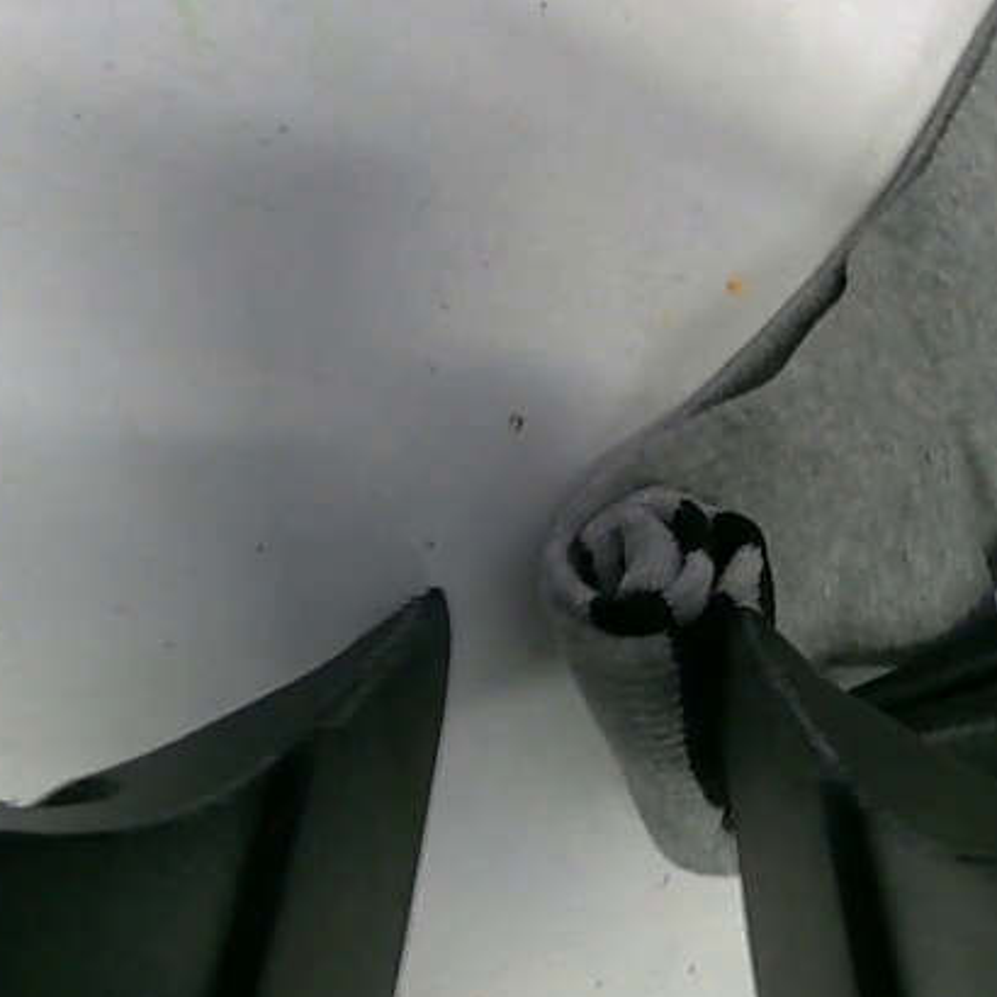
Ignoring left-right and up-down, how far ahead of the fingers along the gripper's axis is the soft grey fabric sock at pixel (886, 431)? 49 millimetres from the fingertips.
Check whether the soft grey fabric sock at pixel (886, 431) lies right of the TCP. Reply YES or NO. YES
